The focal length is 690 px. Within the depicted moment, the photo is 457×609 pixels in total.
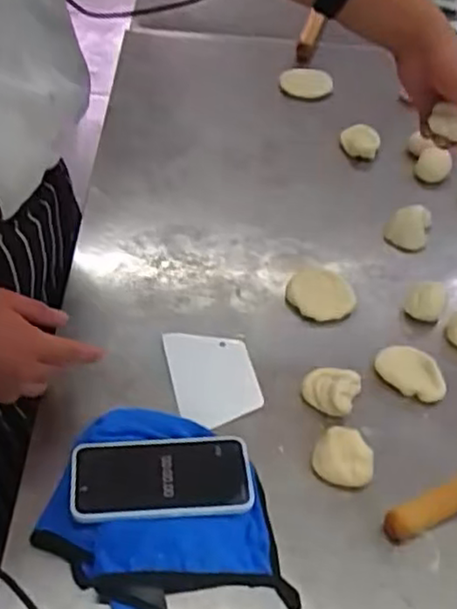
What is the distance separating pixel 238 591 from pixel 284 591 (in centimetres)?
4.0

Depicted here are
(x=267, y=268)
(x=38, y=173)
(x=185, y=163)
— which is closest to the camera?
(x=38, y=173)

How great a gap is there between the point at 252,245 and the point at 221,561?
417 millimetres

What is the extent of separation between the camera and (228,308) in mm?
796

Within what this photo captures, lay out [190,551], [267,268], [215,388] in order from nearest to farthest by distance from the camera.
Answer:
[190,551], [215,388], [267,268]

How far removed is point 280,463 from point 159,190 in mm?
414

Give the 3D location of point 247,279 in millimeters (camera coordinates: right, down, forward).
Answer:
(22, -28, 812)

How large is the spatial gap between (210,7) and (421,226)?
0.523m

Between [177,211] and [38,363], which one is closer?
[38,363]

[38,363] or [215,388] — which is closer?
[38,363]

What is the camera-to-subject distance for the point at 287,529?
613 mm

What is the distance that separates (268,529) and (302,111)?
2.300ft

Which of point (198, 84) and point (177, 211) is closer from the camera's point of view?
point (177, 211)

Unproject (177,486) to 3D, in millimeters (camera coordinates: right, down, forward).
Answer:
(-44, 158, 585)

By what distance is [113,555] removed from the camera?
1.776 feet

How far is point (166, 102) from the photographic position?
1.033 meters

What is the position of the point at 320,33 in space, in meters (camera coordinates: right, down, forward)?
(0.143, -0.421, 1.148)

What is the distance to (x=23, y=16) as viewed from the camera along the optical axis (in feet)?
2.007

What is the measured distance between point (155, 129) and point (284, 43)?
0.341m

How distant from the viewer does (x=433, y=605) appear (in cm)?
56.6

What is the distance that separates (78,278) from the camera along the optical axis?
83.1 cm

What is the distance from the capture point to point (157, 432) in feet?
2.074

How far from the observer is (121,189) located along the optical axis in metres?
0.902
